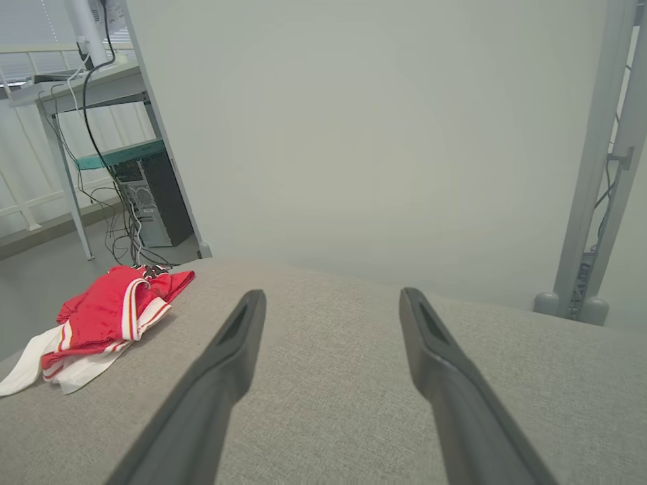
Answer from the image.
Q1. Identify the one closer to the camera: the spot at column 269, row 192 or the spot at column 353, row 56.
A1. spot at column 353, row 56

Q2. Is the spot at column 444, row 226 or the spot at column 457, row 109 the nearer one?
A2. spot at column 457, row 109

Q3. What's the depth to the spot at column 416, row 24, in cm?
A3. 56.1

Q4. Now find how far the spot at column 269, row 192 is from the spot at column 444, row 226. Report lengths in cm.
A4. 44.3

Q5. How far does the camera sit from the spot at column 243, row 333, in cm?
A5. 8.5

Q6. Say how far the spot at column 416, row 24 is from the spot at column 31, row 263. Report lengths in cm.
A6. 226.4

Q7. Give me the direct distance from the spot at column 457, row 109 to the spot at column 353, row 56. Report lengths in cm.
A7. 21.4

